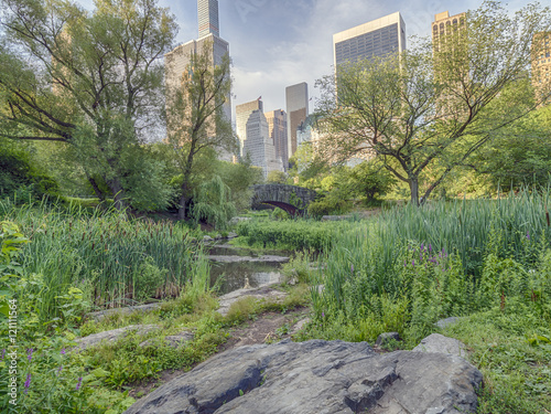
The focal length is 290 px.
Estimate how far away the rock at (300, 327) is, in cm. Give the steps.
Opposite edges: (291, 334), (309, 317)
Physical span ≈ 29.2 cm
Apparent span = √((309 - 291)² + (334 - 317)²) = 25 px
Depth = focal length · physical span / apparent span = 290 · 29.2 / 25 = 338.7 cm
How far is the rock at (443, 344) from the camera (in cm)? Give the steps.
Opposite edges: (413, 348), (467, 355)
Physical span ≈ 37.5 cm
Apparent span = √((467 - 413)² + (355 - 348)²) = 54 px
Depth = focal length · physical span / apparent span = 290 · 37.5 / 54 = 201.4 cm
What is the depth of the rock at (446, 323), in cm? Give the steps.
Opposite edges: (437, 327), (458, 317)
Physical span ≈ 21.1 cm
Apparent span = √((458 - 437)² + (327 - 317)²) = 23 px
Depth = focal length · physical span / apparent span = 290 · 21.1 / 23 = 266.0 cm
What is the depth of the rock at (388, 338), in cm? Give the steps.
Opposite edges: (375, 342), (399, 335)
Physical span ≈ 21.1 cm
Apparent span = √((399 - 375)² + (342 - 335)²) = 25 px
Depth = focal length · physical span / apparent span = 290 · 21.1 / 25 = 244.8 cm
